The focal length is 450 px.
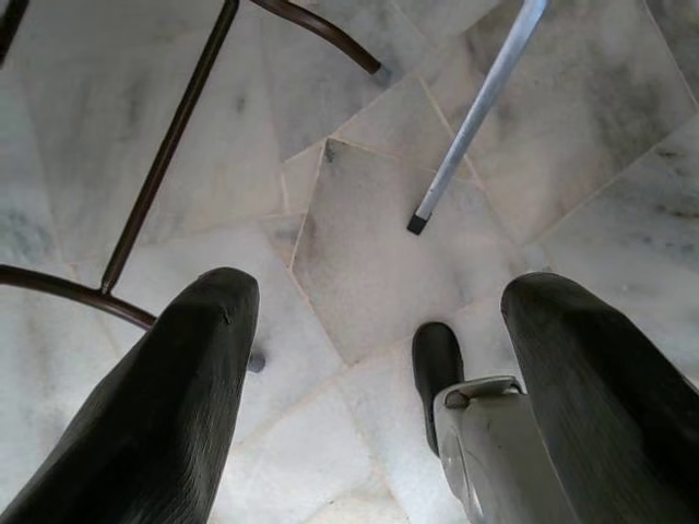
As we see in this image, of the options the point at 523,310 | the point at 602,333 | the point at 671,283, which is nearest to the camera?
the point at 602,333

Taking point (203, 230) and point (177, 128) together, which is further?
point (203, 230)

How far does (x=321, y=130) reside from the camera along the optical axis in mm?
666

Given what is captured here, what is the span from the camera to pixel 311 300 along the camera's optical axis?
0.656m

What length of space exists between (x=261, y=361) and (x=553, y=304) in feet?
2.001

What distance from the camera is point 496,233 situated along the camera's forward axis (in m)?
0.649

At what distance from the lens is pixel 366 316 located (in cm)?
65.1

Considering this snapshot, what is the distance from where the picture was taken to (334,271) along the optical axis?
0.656 metres

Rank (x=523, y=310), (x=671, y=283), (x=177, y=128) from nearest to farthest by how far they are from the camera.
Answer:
1. (x=523, y=310)
2. (x=177, y=128)
3. (x=671, y=283)

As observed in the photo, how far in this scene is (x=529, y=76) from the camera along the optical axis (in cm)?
66.1

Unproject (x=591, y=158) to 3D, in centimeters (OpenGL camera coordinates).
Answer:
(35.4, 15.4, -65.2)

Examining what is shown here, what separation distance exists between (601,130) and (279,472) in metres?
0.700

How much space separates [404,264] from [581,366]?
0.584 metres

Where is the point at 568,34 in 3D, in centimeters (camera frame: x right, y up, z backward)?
(32.6, 34.6, -66.3)

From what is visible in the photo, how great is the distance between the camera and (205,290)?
8.4 cm

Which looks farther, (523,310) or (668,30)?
(668,30)

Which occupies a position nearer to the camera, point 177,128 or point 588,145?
point 177,128

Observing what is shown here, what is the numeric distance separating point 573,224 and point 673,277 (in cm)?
16.2

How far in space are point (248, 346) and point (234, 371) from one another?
0.014 m

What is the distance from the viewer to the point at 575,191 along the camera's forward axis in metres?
0.650

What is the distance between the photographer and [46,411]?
0.673 meters

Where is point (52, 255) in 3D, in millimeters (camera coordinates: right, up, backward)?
(-467, 9, -677)

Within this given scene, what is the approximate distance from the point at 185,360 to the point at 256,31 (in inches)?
28.64
